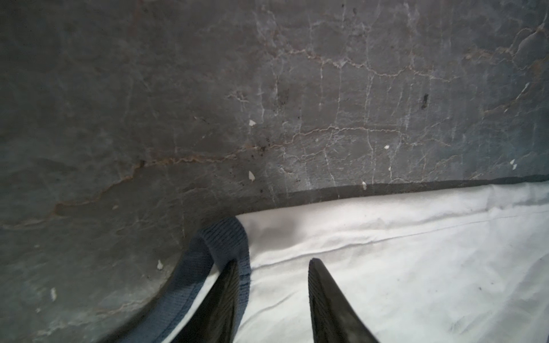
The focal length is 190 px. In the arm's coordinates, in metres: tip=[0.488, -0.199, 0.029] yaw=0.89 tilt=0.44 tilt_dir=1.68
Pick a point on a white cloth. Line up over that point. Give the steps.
White cloth: pixel (435, 261)
Where the gripper would land: (266, 260)
Error right in the picture: about 0.137 m
Error up in the picture: about -0.031 m
Picture right, in the arm's axes = (cos(yaw), sin(yaw)) = (cos(0.89), sin(0.89)) = (0.629, 0.777)
Picture up, in the arm's axes = (-sin(yaw), cos(yaw)) = (-0.777, 0.629)
Move = error right * picture right + error up * picture up = 0.137 * (0.629, 0.777) + (-0.031) * (-0.777, 0.629) = (0.110, 0.087) m
Goal = tip + move = (0.488, -0.199) + (0.110, 0.087) = (0.598, -0.112) m
Length of the move = sqrt(0.110^2 + 0.087^2) = 0.140 m
Lined up before the move (within 0.02 m)? 0.140 >= 0.02, so no
